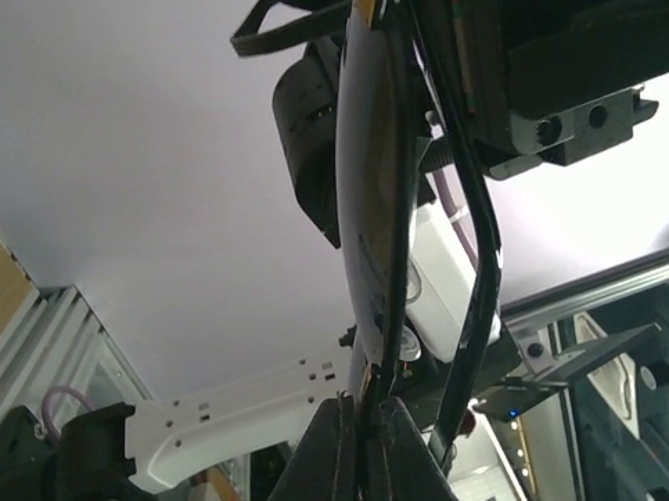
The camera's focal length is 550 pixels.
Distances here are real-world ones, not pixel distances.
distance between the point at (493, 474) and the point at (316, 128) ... 160.1 inches.
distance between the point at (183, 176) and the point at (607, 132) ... 23.3 inches.
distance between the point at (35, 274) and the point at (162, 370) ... 8.7 inches.
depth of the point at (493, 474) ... 149.1 inches.
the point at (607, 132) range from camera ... 6.2 inches.
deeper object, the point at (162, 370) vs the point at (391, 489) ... The point at (162, 370).
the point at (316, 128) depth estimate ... 9.2 inches.
